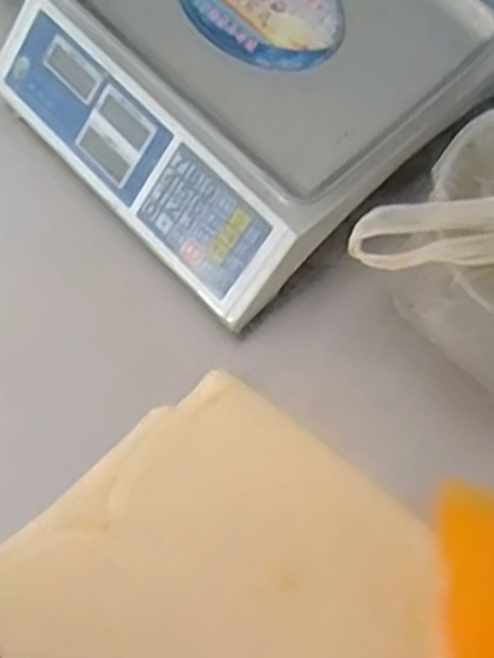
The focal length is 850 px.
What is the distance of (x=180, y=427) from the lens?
26.73 inches

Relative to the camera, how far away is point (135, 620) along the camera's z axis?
2.194 ft

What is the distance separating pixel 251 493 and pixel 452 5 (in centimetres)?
43.0

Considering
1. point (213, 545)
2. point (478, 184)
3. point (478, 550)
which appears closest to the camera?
point (478, 550)

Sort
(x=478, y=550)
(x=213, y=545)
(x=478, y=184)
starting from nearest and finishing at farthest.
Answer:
1. (x=478, y=550)
2. (x=478, y=184)
3. (x=213, y=545)

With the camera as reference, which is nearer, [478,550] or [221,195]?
[478,550]

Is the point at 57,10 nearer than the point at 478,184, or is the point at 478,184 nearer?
the point at 478,184

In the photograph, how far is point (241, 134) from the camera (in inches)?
25.94

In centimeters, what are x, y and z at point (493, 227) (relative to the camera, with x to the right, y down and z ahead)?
(17.3, -7.2, 59.6)

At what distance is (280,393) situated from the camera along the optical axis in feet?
2.389

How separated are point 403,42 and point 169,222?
23.5cm

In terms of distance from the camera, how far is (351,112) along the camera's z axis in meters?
0.650

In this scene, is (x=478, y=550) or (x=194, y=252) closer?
(x=478, y=550)

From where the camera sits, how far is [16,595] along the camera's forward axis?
0.635m

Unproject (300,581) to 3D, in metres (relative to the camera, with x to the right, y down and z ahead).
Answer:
(0.043, 0.203, 0.693)

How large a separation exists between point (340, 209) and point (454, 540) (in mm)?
282

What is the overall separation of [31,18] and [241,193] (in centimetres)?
25.9

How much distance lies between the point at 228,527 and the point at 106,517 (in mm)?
98

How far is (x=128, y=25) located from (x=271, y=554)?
17.45 inches

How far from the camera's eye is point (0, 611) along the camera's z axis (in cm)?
63.2

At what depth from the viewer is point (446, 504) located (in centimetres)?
48.9

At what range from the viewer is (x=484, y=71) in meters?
0.683

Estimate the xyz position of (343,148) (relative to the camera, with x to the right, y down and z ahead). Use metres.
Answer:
(0.073, -0.136, 0.639)
